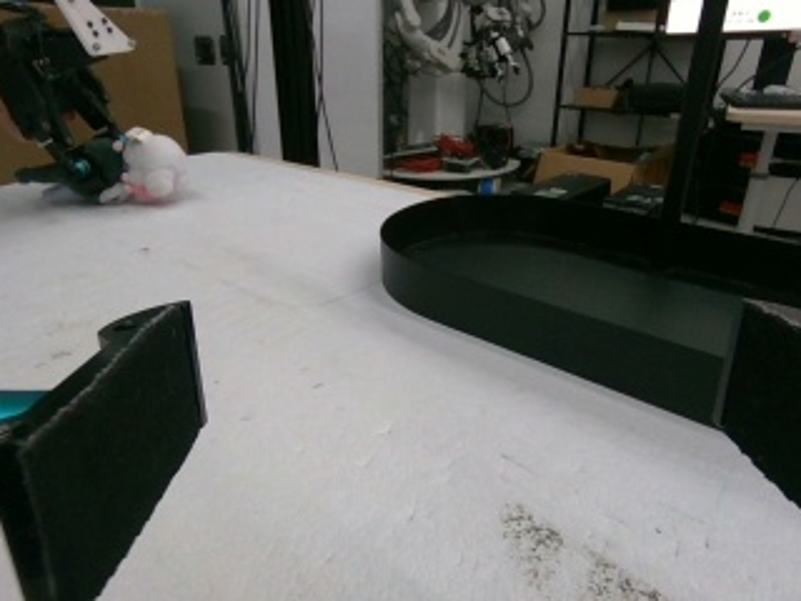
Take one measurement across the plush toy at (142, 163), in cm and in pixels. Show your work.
Physical size ≈ 6.3 cm
Edge pixels: (142, 128), (142, 201)
Apparent size = 201 - 128 = 73 px
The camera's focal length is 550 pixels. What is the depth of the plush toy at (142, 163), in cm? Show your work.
Distance from the camera = focal length * physical size / apparent size = 550 * 6.3 / 73 = 47.5 cm
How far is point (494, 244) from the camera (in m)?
0.388
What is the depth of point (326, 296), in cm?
31.3
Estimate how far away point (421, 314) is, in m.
0.289
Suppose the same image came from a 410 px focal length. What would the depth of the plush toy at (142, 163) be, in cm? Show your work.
Distance from the camera = focal length * physical size / apparent size = 410 * 6.3 / 73 = 35.4 cm
